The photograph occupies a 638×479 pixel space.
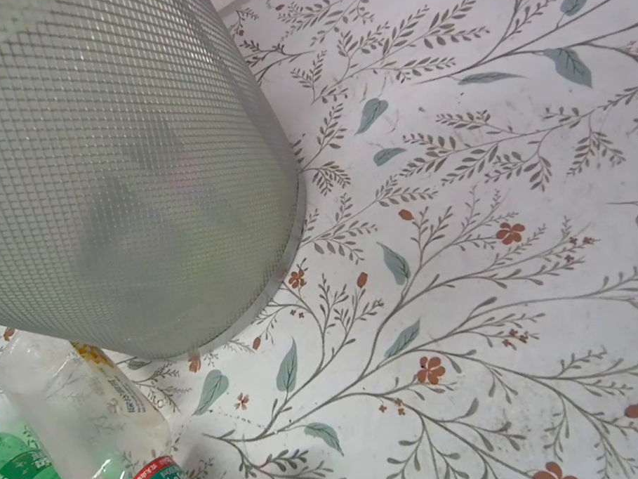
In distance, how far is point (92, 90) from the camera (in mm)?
168

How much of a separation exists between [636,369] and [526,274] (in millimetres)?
65

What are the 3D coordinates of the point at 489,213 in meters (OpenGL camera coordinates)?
(0.103, 0.015, -0.307)

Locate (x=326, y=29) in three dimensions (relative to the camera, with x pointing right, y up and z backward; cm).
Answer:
(0.3, 17.4, -42.3)

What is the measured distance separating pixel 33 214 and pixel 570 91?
0.316 m

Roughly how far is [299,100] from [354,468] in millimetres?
270

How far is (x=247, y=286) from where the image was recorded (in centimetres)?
31.1

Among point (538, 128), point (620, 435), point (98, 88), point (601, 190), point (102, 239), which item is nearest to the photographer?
point (98, 88)

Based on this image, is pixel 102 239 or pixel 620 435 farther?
pixel 620 435

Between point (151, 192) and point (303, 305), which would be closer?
point (151, 192)

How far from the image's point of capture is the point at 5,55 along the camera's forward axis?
0.446 feet

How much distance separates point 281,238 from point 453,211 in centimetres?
11.3

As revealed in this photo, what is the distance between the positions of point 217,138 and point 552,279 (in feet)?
0.654

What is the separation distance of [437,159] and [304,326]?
0.141 metres

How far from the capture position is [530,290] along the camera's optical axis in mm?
282

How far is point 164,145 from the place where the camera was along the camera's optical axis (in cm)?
21.0

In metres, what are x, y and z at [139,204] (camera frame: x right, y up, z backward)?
(-0.085, 0.016, -0.212)

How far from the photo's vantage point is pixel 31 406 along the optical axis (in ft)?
0.980

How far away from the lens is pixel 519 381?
0.873 feet

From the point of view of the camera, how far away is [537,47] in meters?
0.340

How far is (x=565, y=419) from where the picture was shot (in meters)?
0.253

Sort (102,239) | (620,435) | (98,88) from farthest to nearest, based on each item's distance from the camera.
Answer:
1. (620,435)
2. (102,239)
3. (98,88)

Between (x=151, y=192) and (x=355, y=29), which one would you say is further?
(x=355, y=29)
